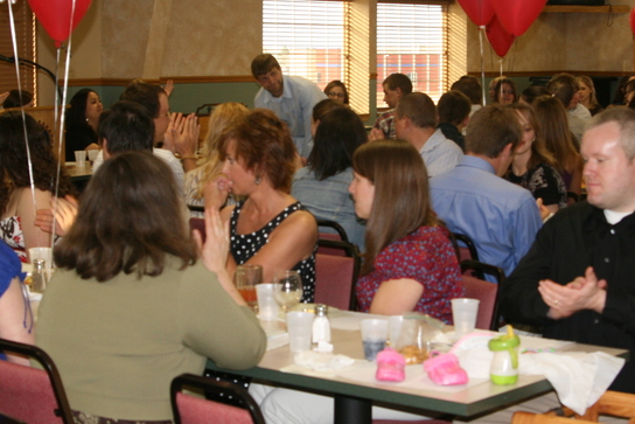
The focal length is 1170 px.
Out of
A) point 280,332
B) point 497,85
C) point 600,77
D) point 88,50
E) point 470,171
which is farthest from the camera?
point 600,77

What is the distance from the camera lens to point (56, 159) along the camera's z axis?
456 cm

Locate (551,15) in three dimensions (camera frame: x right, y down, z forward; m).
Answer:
(3.24, -2.71, 16.13)

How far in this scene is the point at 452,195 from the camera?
15.8ft

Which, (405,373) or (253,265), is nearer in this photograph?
(405,373)

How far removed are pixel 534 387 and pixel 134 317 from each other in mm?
936

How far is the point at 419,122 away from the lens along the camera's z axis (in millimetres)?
6235

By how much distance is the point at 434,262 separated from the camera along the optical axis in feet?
11.4

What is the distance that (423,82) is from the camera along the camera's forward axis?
48.9ft

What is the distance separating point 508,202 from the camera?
471 cm

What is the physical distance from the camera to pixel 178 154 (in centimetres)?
693

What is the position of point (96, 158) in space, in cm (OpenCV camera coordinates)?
(-140, -34, 745)

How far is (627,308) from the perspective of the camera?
3032 mm

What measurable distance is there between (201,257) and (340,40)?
10.8 meters

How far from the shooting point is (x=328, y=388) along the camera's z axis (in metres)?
2.72

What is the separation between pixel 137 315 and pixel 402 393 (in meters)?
0.63

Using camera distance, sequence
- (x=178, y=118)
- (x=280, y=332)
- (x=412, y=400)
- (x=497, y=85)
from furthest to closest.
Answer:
(x=497, y=85) → (x=178, y=118) → (x=280, y=332) → (x=412, y=400)

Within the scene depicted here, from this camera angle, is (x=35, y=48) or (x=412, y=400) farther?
(x=35, y=48)

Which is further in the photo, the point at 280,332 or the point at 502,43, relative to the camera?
the point at 502,43

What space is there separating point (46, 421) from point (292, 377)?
571 millimetres

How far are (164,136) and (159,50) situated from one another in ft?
12.8

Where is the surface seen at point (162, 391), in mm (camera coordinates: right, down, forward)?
(-357, 415, 2730)

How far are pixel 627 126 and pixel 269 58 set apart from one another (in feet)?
20.8
